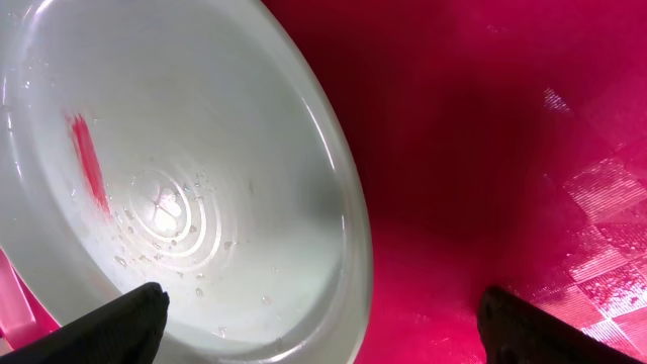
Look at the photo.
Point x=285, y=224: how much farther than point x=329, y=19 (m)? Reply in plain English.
Point x=285, y=224 sits deeper in the scene than point x=329, y=19, by 0.022 metres.

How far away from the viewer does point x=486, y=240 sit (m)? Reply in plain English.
Seen from the camera, point x=486, y=240 lies at a depth of 0.095 metres.

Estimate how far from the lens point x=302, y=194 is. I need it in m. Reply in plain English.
Point x=302, y=194 appears at a camera distance of 0.108 metres.

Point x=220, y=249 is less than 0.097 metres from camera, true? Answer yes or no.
no

